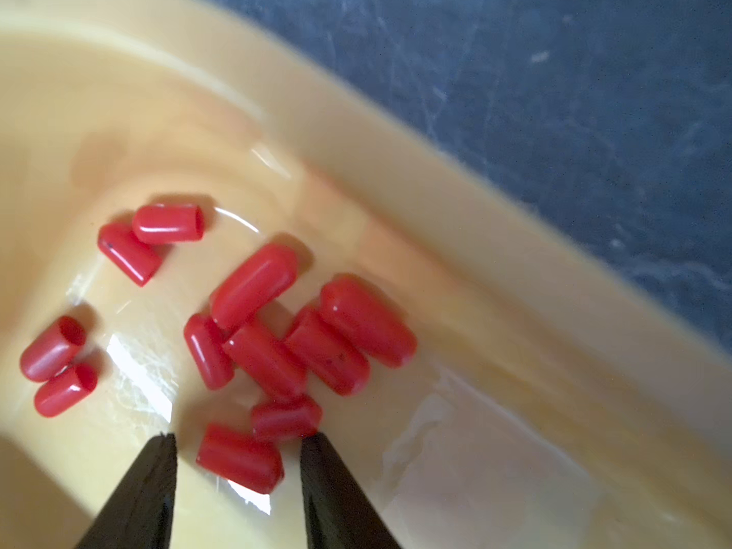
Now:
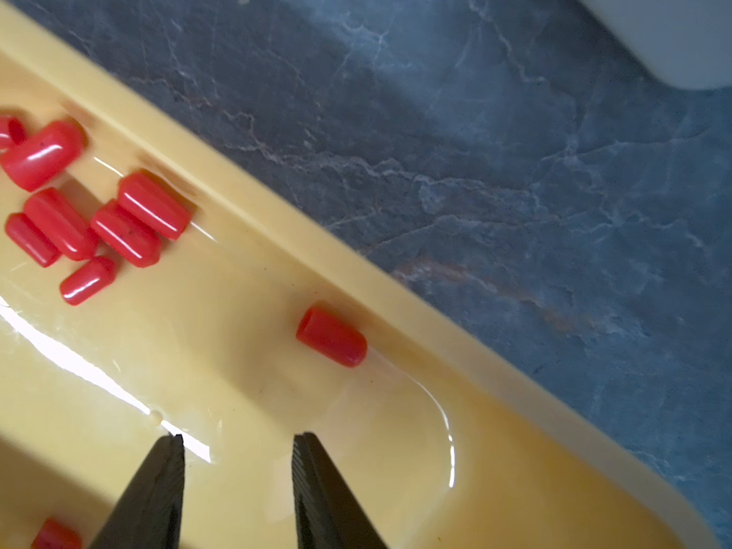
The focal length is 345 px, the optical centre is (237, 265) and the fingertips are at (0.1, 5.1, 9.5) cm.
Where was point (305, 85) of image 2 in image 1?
[623, 166]
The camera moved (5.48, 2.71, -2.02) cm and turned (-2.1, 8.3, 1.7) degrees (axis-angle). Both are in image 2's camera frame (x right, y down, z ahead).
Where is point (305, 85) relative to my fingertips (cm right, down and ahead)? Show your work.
Same point in image 1: (623, 166)
Lens distortion: small
Corrected for the turn = (623, 166) rotated by (2.1, -8.3, -1.7) degrees = (526, 157)
Shift in x = 526 - 305 = 221 px
Pixels from centre = 526 - 237 = 289 px
Depth = (focal length × move right - pixels from centre × move ahead) / shift = (345 × 5.48 - 289 × (-2.02)) / 221 = (1890.6 - (-583.78)) / 221 = 2474.38 / 221 = 11.2 cm
Right of the camera ≈ 2.2 cm
Down from the camera ≈ -5.4 cm
From the fingertips = (right, down, depth) - fingertips = (2.2, -5.4, 11.2) - (0.1, 5.1, 9.5) = (2.1, -10.5, 1.7) cm
Would the fingertips close on that exact spot? no
